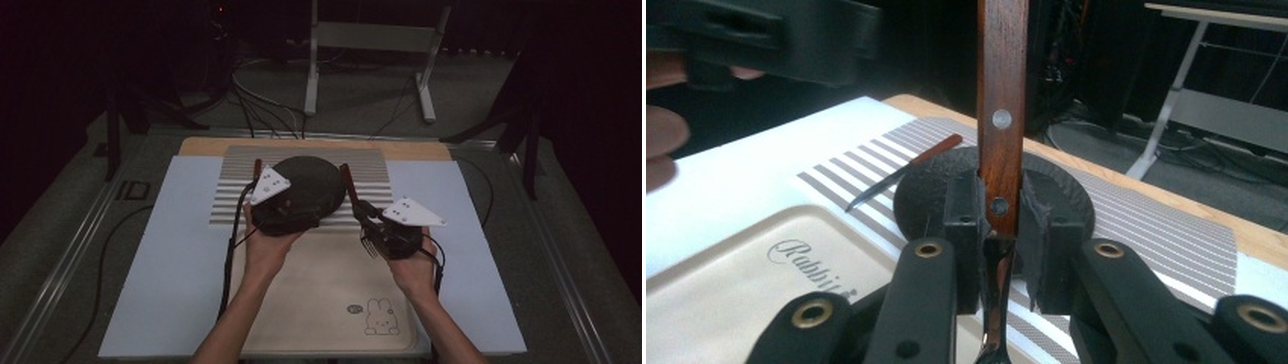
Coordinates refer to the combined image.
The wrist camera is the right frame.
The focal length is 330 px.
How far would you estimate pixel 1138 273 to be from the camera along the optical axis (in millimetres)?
63

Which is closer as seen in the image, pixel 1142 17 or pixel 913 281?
pixel 913 281

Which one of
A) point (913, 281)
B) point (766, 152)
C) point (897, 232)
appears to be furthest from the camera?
point (766, 152)

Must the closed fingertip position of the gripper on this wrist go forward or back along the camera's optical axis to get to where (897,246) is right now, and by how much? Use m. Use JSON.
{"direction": "forward", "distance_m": 0.206}

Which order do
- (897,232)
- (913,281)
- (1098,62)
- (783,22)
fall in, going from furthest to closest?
(1098,62) → (897,232) → (783,22) → (913,281)

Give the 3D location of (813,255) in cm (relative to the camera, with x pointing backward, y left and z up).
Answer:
(-30.2, 14.1, -6.8)

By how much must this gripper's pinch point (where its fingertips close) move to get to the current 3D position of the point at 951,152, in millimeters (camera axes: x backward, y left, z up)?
(-309, 28, 44)

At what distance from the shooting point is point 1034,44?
1.471 metres

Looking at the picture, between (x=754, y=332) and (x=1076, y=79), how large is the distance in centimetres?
199.6

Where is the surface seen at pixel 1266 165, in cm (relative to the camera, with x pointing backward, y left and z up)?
(-164.5, -150.8, 7.8)

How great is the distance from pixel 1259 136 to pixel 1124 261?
5.624ft

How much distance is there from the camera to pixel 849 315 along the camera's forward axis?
0.057 m

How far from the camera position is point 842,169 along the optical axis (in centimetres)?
41.9

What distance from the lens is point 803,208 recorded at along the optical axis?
1.119 ft

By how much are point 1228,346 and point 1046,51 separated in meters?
1.819

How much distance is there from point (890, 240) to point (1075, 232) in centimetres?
27.5

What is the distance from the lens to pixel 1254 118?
130.8 cm

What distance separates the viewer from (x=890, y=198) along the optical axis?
377mm

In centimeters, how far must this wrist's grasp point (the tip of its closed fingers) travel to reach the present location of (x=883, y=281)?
20.4

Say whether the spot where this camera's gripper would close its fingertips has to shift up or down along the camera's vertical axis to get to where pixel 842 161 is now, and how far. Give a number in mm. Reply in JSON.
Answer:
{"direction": "up", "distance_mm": 33}

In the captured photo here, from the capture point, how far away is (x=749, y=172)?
0.408 m

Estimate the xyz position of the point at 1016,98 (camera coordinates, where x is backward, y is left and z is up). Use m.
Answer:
(-0.085, -0.013, 0.021)

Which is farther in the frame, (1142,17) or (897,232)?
(1142,17)

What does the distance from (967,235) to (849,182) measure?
1.168 feet

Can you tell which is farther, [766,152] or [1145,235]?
[766,152]

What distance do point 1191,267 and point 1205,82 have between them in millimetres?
1628

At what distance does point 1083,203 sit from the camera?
350mm
